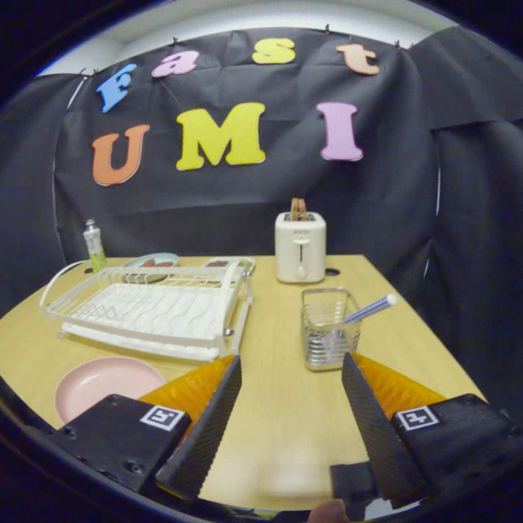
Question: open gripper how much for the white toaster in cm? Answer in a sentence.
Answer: I'd estimate 11.7 cm.

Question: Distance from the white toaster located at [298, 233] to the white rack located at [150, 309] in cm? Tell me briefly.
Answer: 38.2 cm

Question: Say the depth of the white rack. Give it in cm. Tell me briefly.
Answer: Looks like 42.3 cm.

